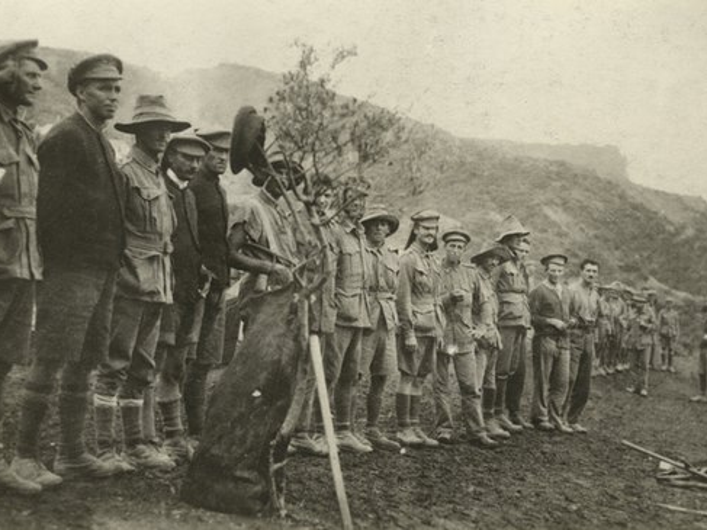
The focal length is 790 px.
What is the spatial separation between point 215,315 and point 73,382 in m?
1.31

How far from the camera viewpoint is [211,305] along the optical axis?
5.52 m

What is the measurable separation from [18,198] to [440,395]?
490 cm

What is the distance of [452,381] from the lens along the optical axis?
40.6 feet

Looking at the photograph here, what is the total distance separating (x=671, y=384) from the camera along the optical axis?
57.4 feet

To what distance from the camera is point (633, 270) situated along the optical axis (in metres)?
31.4

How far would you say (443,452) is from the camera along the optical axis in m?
7.24

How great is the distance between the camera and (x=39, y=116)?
2715 centimetres

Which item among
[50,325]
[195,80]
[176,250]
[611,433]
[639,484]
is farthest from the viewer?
[195,80]

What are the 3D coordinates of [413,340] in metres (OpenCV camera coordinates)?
(0.58, 0.73, 7.57)

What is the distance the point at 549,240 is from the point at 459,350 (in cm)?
2389

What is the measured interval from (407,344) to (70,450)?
3782 millimetres

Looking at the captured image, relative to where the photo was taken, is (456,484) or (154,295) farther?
(456,484)

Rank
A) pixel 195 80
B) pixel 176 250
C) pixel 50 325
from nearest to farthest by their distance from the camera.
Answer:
pixel 50 325 < pixel 176 250 < pixel 195 80

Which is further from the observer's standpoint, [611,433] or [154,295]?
[611,433]

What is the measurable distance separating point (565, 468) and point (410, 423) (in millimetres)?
1503

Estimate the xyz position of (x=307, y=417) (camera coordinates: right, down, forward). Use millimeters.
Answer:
(-364, 1198, 6193)

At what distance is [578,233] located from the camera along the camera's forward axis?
32.4 m

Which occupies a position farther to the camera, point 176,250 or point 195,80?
point 195,80

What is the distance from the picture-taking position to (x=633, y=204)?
3645cm

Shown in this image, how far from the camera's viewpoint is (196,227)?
5413mm

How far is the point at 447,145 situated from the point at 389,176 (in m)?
8.68

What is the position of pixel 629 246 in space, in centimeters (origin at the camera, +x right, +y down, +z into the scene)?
(1189, -81, 3347)
